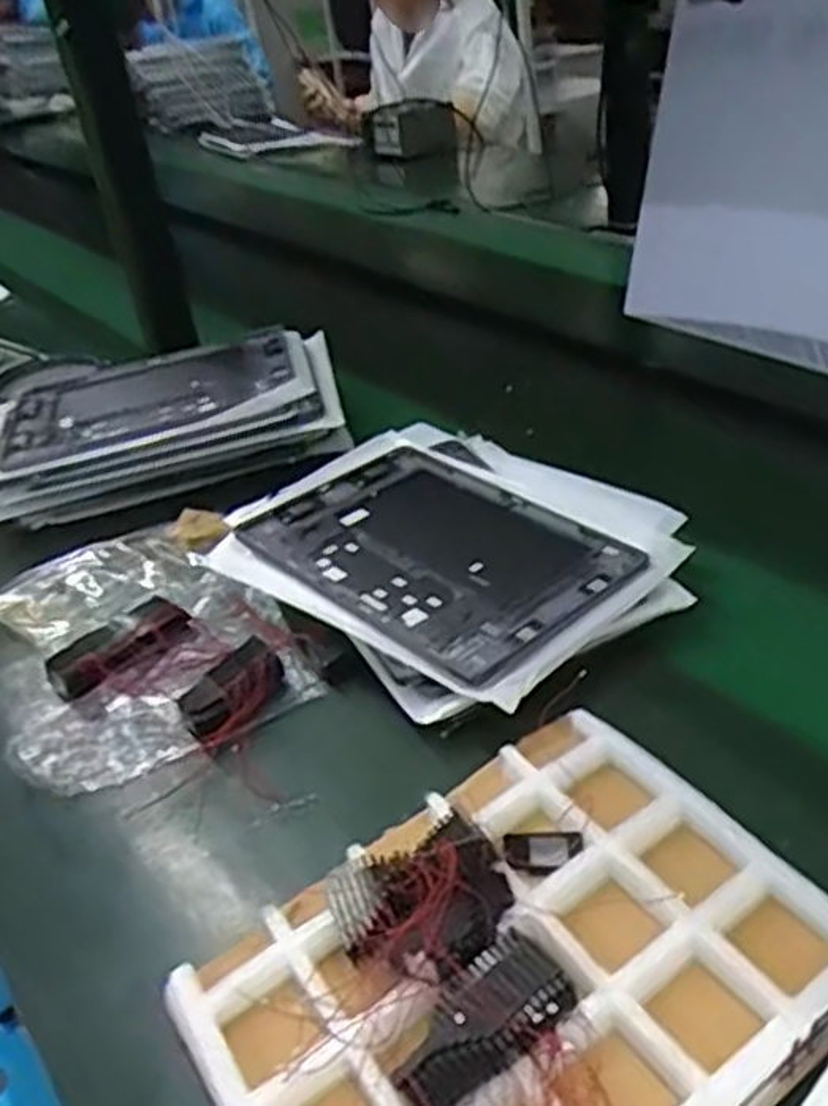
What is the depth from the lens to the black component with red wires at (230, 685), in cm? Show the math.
Edges: (189, 732), (277, 654)
Actual size across the view: about 7.5 cm
Size in the image = sqrt((277 - 189)^2 + (732 - 654)^2) = 118 px
Focal length: about 990 px
Distance = focal length * actual size / size in the image = 990 * 7.5 / 118 = 62.9 cm
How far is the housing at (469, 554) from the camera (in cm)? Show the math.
Edges: (238, 529), (648, 562)
Actual size across the view: about 29.0 cm
Size in the image = sqrt((648 - 238)^2 + (562 - 529)^2) = 411 px
Distance = focal length * actual size / size in the image = 990 * 29.0 / 411 = 69.9 cm
